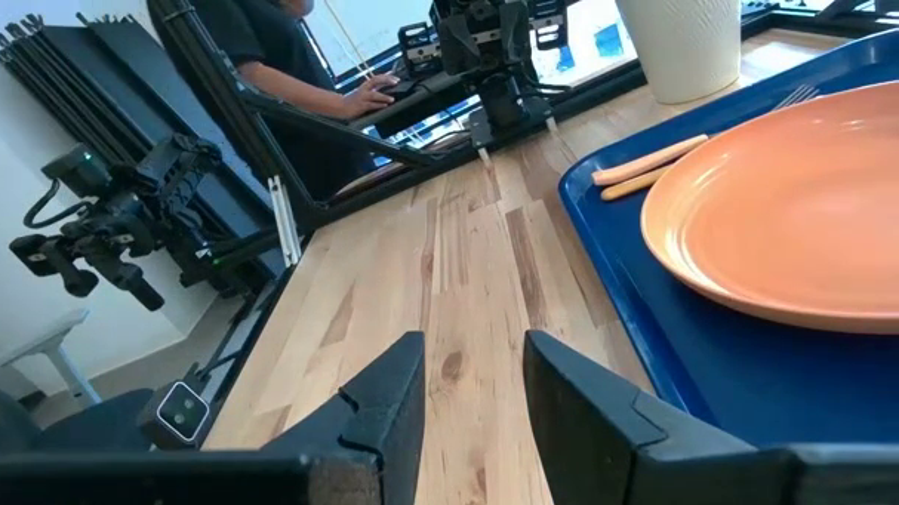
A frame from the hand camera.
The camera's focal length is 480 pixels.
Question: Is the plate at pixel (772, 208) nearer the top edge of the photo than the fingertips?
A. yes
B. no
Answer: A. yes

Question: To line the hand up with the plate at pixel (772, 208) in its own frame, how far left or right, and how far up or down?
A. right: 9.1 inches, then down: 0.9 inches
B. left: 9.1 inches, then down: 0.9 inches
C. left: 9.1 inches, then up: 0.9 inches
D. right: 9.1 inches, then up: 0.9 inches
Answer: A. right: 9.1 inches, then down: 0.9 inches

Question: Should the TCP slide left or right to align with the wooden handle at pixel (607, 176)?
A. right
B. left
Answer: A. right

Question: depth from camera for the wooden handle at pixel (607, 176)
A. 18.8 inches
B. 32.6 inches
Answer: A. 18.8 inches

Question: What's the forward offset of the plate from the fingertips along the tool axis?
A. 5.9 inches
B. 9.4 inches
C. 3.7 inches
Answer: B. 9.4 inches

